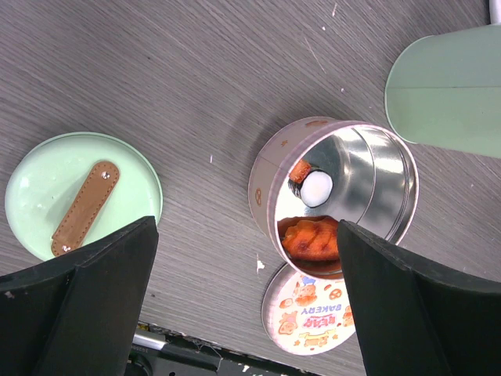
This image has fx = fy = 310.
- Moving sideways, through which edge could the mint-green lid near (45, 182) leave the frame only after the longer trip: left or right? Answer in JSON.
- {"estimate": "right"}
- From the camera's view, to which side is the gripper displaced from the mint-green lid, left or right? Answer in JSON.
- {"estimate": "right"}
